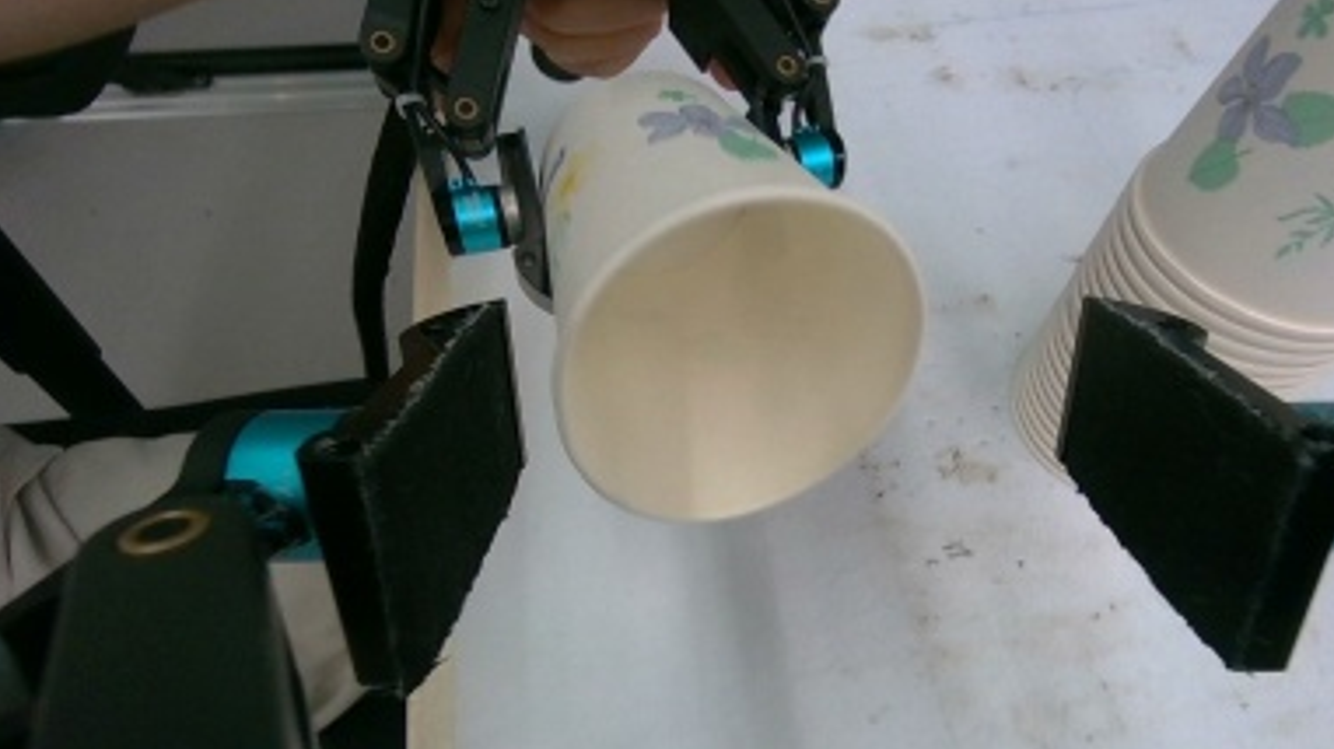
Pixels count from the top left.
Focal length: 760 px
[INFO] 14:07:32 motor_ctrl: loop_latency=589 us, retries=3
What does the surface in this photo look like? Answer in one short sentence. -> It is a white surface with brownish stains and specks.
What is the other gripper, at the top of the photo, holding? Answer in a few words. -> A floral-patterned paper cup
For this image, determine the depth of the cup located at (x=726, y=358). -> 175 mm
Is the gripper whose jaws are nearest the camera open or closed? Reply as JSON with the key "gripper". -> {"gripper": "open"}
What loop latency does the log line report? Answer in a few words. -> 589 us
the cup located at (x=726, y=358), width -> 62 mm
